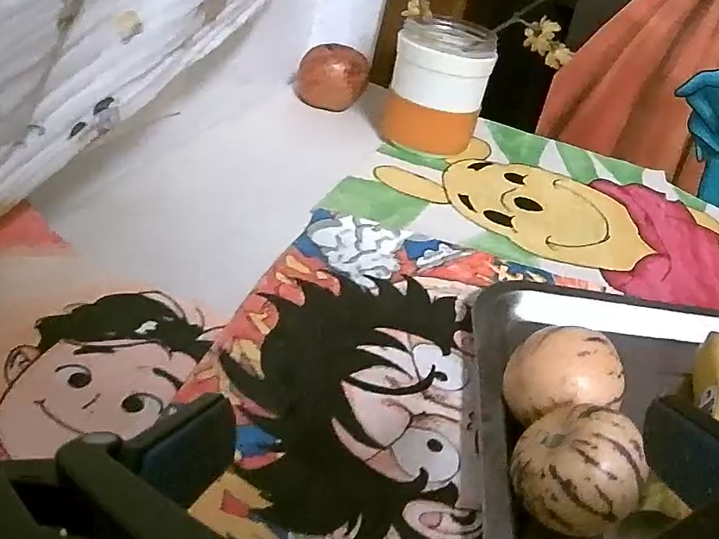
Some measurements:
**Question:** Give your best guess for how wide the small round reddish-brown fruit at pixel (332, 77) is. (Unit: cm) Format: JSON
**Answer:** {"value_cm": 6.3}

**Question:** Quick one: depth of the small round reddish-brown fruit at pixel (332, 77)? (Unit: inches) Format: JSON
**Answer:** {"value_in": 21.4}

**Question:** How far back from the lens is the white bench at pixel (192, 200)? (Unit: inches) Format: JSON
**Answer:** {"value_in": 14.8}

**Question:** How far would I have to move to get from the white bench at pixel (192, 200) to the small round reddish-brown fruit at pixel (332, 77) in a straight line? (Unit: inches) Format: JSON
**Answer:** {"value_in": 8.4}

